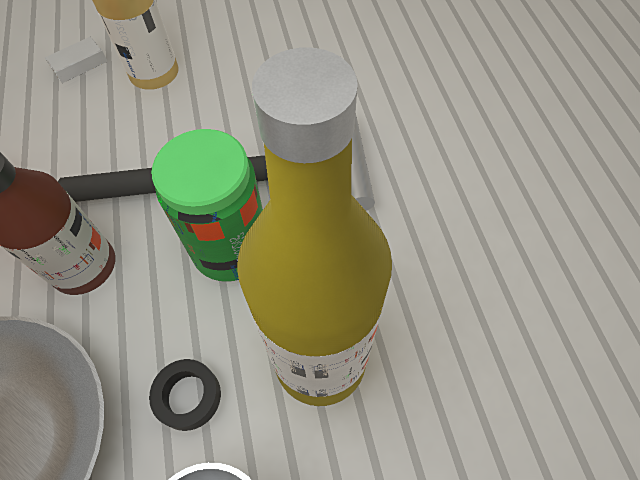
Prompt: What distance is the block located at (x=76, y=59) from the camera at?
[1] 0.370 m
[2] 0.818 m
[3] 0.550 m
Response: 3

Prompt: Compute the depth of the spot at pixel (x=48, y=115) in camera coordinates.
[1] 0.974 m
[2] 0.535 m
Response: 2

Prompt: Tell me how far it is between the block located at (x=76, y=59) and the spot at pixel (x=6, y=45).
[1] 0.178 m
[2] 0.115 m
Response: 2

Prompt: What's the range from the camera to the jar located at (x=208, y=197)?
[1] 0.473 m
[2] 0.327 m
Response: 2

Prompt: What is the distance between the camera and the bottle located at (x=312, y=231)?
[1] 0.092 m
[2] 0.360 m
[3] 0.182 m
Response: 3

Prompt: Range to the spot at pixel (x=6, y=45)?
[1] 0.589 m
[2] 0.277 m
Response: 1

